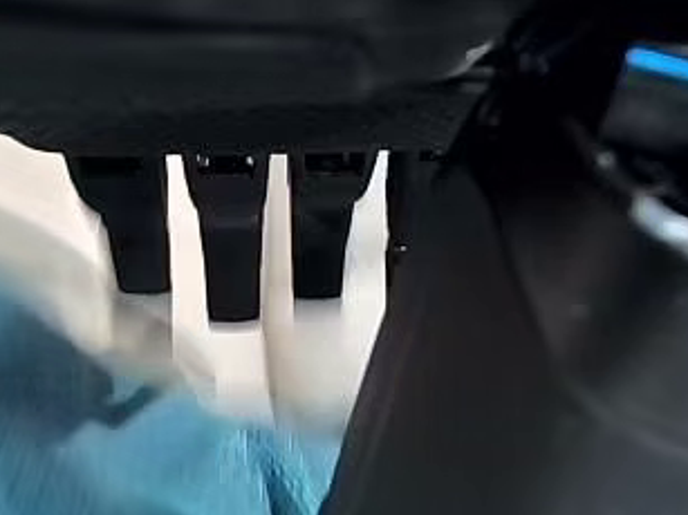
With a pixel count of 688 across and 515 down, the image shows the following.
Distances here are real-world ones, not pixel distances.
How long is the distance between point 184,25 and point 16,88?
0.069 feet

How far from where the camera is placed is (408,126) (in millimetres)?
88

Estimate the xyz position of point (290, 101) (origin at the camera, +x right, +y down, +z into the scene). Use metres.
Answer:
(-0.006, -0.018, 0.076)

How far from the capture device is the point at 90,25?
0.190 ft

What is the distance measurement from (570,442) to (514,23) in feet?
0.115

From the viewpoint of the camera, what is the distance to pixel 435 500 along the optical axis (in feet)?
0.223

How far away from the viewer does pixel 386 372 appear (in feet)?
0.246

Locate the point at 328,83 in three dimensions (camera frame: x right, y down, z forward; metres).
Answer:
(-0.002, -0.018, 0.069)

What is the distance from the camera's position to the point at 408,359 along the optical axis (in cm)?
7.1

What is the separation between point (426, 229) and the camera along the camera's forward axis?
69 mm

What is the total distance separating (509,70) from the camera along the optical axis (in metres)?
0.064

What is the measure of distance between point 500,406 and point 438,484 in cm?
1.2

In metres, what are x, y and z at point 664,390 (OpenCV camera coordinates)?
(0.023, 0.009, 0.052)

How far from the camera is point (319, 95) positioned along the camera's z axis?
2.80 inches

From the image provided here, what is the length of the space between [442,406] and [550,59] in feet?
0.109

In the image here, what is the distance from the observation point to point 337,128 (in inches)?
3.53

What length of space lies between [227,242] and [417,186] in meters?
0.045
